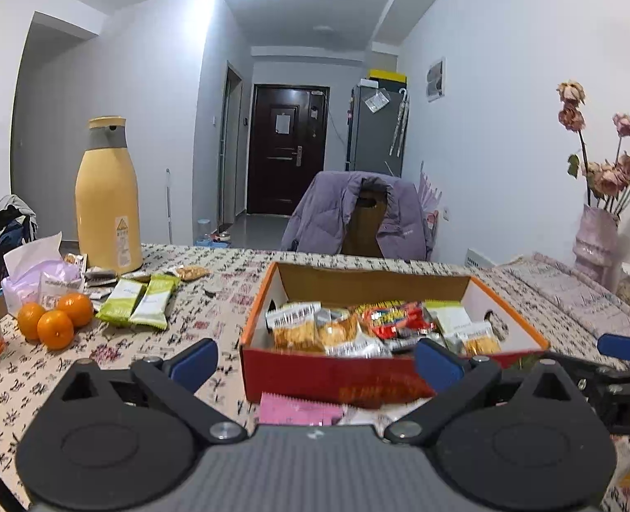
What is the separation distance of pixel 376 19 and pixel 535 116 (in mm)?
2715

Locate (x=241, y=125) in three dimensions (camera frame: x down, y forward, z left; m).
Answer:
(-1.868, 4.058, 1.048)

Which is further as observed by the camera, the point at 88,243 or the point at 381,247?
the point at 381,247

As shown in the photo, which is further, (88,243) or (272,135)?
(272,135)

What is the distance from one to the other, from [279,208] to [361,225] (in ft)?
11.955

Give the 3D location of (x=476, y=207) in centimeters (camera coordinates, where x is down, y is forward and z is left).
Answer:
(-27.3, 153.2, -89.2)

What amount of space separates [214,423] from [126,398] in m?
0.042

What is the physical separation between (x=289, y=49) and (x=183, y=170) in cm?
274.5

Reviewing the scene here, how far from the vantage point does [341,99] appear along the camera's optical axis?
429.3 centimetres

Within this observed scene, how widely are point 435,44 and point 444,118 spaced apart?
0.745 metres

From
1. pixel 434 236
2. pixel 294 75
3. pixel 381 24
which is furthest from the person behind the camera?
pixel 294 75

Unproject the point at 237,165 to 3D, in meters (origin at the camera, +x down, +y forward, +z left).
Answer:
(-1.281, 4.131, 1.084)

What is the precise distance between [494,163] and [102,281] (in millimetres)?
1638

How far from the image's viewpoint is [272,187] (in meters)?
4.680

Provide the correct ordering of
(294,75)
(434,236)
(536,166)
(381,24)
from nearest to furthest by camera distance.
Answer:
(536,166) < (434,236) < (381,24) < (294,75)

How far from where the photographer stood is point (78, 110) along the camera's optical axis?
221.9cm

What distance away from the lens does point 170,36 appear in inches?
82.55

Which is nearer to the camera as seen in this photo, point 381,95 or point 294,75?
point 381,95

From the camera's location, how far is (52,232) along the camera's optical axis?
2.564m

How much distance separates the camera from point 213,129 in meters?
2.954

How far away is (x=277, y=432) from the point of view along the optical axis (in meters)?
0.057

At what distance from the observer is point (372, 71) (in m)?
2.854

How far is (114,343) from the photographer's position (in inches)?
12.76
